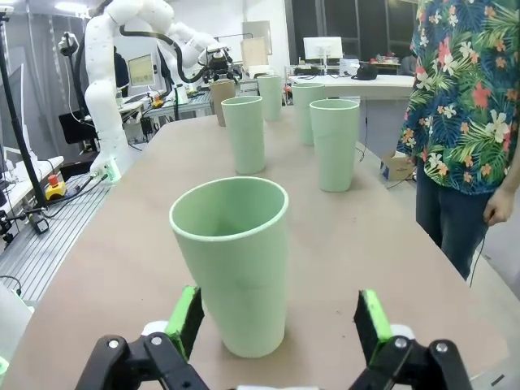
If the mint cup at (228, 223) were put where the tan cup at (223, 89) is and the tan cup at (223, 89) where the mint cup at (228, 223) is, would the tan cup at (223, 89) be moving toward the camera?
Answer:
yes
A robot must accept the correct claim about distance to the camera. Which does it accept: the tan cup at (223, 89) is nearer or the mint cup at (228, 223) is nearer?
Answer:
the mint cup is nearer
